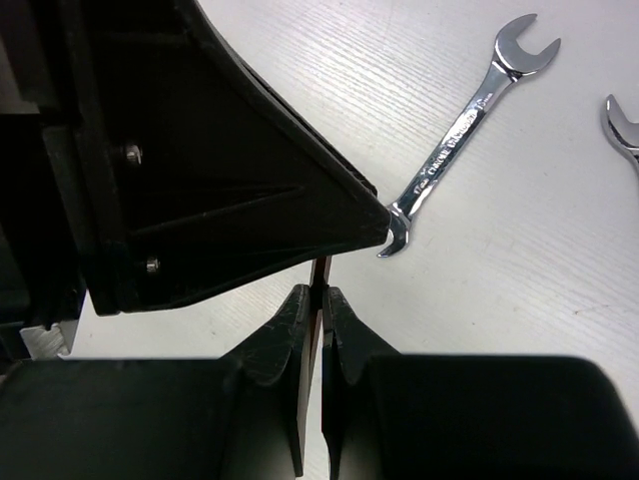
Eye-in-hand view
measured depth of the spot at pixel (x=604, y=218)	24.3 centimeters
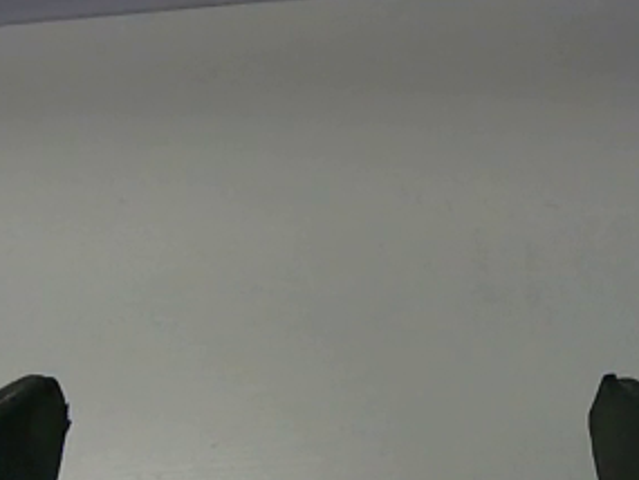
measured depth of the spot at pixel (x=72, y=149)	67.5 centimeters
